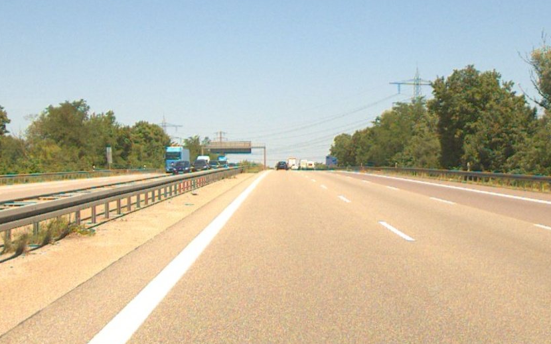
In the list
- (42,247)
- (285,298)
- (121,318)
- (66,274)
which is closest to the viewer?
(121,318)

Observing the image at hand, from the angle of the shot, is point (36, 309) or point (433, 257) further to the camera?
point (433, 257)

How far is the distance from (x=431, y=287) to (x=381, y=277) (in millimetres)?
1109

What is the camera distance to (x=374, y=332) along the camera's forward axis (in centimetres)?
939

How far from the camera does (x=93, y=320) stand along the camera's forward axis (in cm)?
985

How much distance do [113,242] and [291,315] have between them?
9.14m

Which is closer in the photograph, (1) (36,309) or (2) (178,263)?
(1) (36,309)

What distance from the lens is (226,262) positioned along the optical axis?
608 inches

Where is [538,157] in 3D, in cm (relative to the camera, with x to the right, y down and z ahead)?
(1667, -87, 6748)

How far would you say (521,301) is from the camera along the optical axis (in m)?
11.6

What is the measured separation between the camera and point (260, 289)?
1233 centimetres

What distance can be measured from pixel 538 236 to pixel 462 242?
2.69 metres

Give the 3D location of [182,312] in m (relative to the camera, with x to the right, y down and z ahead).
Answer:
(-0.91, 1.31, 10.58)

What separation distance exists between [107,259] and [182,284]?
10.7 feet

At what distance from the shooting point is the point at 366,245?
60.6 feet

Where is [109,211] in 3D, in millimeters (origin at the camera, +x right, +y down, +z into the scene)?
(-4183, 959, 27093)

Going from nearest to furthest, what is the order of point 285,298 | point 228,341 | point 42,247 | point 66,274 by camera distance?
point 228,341, point 285,298, point 66,274, point 42,247

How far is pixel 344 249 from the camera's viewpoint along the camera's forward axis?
1768cm

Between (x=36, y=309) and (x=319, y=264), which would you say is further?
(x=319, y=264)

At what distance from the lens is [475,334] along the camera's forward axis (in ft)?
30.5

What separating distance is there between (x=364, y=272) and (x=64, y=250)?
552 cm

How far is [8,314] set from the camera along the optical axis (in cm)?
1035

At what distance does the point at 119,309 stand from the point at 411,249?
27.3 ft
